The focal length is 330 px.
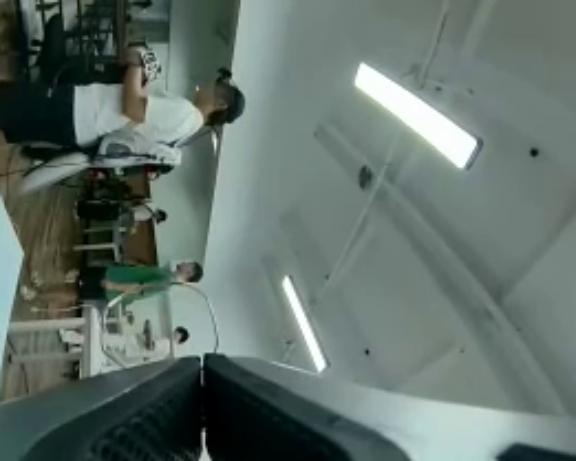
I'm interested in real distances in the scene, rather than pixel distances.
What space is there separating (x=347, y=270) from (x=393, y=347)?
106.1 cm

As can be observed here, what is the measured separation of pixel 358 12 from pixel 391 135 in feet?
4.654

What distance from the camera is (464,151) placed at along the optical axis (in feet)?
6.041

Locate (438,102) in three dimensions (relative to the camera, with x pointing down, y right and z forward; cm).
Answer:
(-110.3, 138.4, 288.3)

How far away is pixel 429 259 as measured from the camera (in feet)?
10.027

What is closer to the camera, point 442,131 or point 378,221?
point 442,131

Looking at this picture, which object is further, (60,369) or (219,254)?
(219,254)

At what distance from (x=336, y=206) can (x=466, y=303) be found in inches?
75.77

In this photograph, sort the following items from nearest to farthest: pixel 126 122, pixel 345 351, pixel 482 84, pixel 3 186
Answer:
pixel 126 122 < pixel 3 186 < pixel 482 84 < pixel 345 351

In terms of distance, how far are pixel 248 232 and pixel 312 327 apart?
1.932 m

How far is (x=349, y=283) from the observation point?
4.311m

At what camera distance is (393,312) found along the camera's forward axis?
3.730 metres

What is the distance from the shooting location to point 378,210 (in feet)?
11.662

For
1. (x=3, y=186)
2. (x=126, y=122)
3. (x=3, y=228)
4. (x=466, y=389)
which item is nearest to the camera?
(x=3, y=228)

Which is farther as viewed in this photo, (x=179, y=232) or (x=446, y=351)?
(x=179, y=232)

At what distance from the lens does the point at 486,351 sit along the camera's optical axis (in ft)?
8.339

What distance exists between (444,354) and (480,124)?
6.780 feet

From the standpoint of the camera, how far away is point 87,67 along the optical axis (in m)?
2.333

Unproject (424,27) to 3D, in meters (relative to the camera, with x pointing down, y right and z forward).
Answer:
(-1.861, 1.388, 2.870)

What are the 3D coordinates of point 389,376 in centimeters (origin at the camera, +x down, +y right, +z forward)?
(164.2, 119.2, 377.1)

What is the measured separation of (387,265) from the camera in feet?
12.283

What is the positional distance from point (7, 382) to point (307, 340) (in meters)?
2.969

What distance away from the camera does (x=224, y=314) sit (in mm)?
5076
